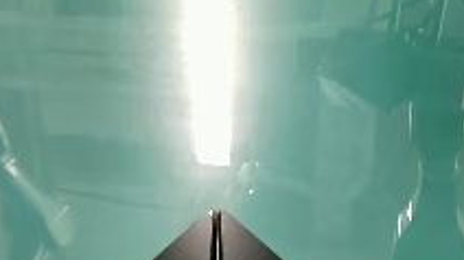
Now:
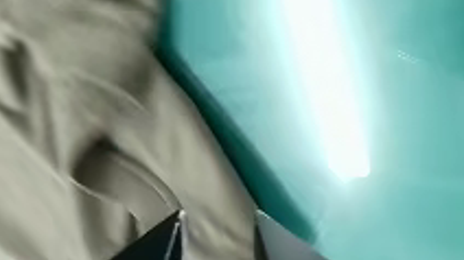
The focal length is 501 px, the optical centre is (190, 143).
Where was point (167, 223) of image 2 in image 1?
on the gripper
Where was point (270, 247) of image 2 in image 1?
on the gripper
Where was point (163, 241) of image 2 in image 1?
on the gripper
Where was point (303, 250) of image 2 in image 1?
on the gripper
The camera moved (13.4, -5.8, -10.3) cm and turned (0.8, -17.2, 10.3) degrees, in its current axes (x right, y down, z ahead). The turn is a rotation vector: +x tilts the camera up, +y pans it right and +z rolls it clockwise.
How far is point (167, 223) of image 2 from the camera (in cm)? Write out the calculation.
Match in image 1: it moves with the camera, so can't triangulate
Depth by eye ≈ 15.5 cm
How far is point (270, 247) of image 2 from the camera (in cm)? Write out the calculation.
Match in image 1: it moves with the camera, so can't triangulate
Depth by eye ≈ 13.6 cm
